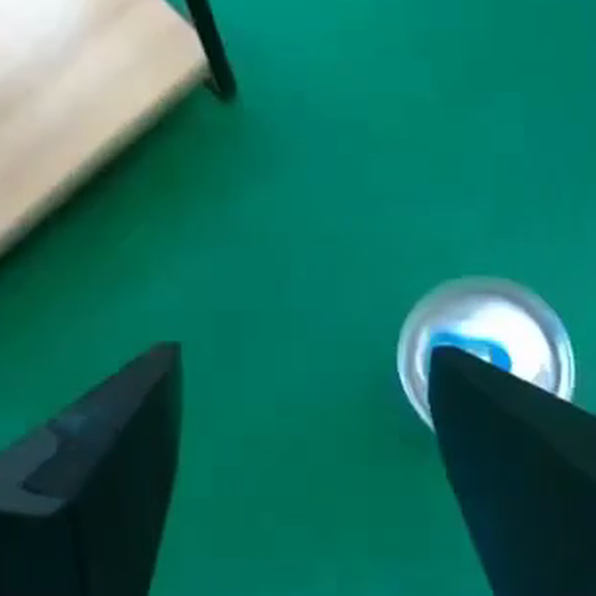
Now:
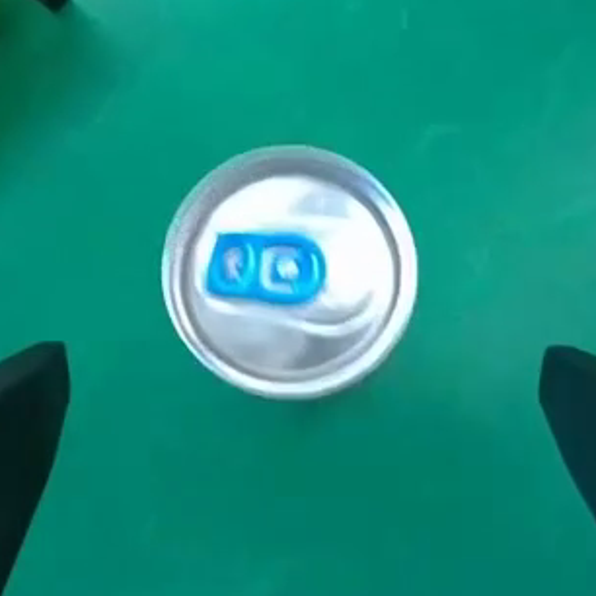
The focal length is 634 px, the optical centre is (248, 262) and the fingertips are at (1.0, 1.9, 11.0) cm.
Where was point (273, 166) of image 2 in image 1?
[473, 293]
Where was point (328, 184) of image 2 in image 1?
[511, 309]
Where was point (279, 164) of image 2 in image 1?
[475, 289]
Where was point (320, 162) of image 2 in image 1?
[504, 293]
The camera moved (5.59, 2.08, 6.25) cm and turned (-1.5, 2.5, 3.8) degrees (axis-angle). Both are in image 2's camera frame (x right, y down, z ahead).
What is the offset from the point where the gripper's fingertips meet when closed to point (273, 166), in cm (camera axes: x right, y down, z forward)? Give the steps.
Same point in image 1: (473, 293)
Lens distortion: small
With the camera's turn undone = (473, 293) rotated by (1.5, -2.5, -3.8) degrees = (443, 262)
Disparity in x = 443 - 273 = 170 px
Pixels from centre = 443 - 248 = 195 px
Depth = (focal length * move right - pixels from centre * move ahead) / disparity = (634 * 5.59 - 195 * 6.25) / 170 = (3544.06 - 1218.75) / 170 = 2325.31 / 170 = 13.7 cm
Right of the camera = (x - centre x) * depth / focal length = (273 - 248) * 13.7 / 634 = 0.5 cm
Down from the camera = (y - centre y) * depth / focal length = (166 - 262) * 13.7 / 634 = -2.1 cm
From the fingertips = (right, down, depth) - fingertips = (0.5, -2.1, 13.7) - (1.0, 1.9, 11.0) = (-0.5, -4.0, 2.7) cm
Between the fingers? no
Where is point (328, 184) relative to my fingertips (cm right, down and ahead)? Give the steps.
Same point in image 1: (511, 309)
Lens distortion: small
With the camera's turn undone = (511, 309) rotated by (1.5, -2.5, -3.8) degrees = (481, 275)
Disparity in x = 481 - 328 = 153 px
Pixels from centre = 481 - 248 = 233 px
Depth = (focal length * move right - pixels from centre * move ahead) / disparity = (634 * 5.59 - 233 * 6.25) / 153 = (3544.06 - 1456.25) / 153 = 2087.81 / 153 = 13.6 cm
Right of the camera = (x - centre x) * depth / focal length = (328 - 248) * 13.6 / 634 = 1.7 cm
Down from the camera = (y - centre y) * depth / focal length = (184 - 262) * 13.6 / 634 = -1.7 cm
From the fingertips = (right, down, depth) - fingertips = (1.7, -1.7, 13.6) - (1.0, 1.9, 11.0) = (0.7, -3.6, 2.6) cm
Between the fingers? no
